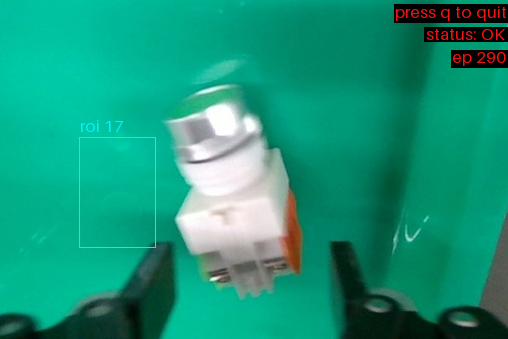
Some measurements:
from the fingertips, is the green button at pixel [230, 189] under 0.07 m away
Yes.
